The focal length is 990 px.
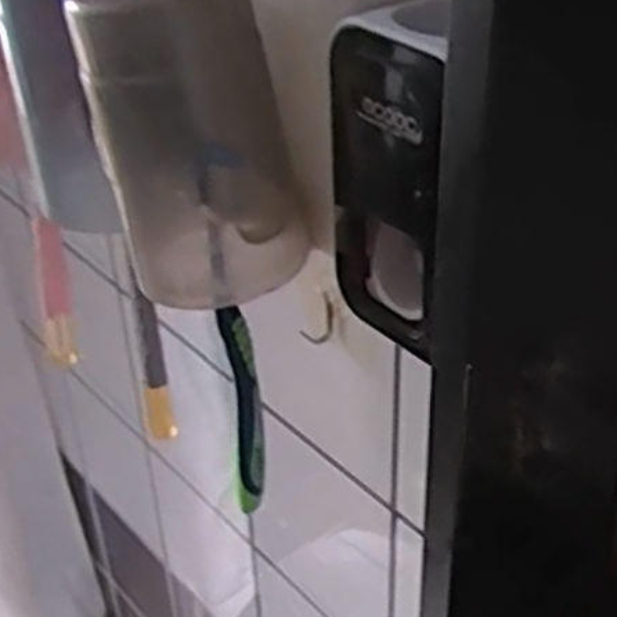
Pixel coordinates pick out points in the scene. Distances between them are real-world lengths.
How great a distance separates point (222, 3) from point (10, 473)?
82.2cm

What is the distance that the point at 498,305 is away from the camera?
267 millimetres

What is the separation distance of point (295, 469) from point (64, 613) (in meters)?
0.32

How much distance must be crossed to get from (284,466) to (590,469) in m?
0.83

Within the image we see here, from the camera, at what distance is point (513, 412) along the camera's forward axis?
0.30 meters

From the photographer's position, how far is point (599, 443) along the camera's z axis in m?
0.34

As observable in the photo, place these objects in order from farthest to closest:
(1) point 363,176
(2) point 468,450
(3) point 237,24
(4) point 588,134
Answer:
(1) point 363,176 > (3) point 237,24 > (2) point 468,450 > (4) point 588,134

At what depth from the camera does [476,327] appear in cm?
26.9

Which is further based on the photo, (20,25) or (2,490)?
(2,490)

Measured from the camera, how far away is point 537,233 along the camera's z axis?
259 millimetres

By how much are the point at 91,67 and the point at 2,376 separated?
2.353 ft

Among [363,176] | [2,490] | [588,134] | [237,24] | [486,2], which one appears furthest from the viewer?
[2,490]

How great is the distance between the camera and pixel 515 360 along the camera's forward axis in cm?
28.2

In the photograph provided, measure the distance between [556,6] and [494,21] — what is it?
16mm

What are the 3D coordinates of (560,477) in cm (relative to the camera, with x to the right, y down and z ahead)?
(8.8, 5.9, 33.7)

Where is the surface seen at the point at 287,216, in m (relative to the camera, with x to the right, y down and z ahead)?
(-0.008, -0.034, 0.375)

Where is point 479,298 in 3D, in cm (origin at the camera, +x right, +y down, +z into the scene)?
(4.6, -0.3, 26.4)

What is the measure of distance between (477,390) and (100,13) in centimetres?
16.7

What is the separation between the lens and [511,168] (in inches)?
9.61

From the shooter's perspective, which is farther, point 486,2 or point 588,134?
point 588,134

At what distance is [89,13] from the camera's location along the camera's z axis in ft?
1.06

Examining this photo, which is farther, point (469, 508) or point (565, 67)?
point (469, 508)

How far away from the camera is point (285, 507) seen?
1204mm
